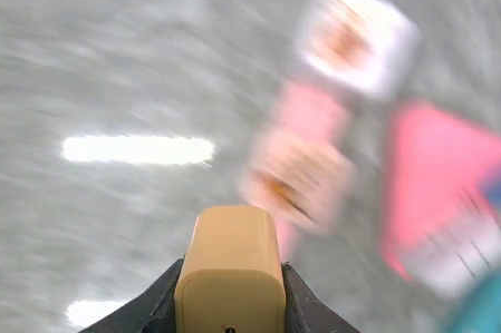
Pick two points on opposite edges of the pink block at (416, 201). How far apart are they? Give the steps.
Physical size ≈ 12.1 cm
Opposite edges: (382, 254), (470, 122)
Size in pixels = √((470 - 382)² + (254 - 122)²) = 159 px
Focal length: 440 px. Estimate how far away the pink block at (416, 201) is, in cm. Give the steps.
Distance = focal length · physical size / size in pixels = 440 · 12.1 / 159 = 33.5 cm
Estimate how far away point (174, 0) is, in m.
0.345
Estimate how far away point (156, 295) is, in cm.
11.2
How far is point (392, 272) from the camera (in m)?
0.387
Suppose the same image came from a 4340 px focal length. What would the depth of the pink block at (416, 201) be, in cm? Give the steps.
Distance = focal length · physical size / size in pixels = 4340 · 12.1 / 159 = 330.3 cm
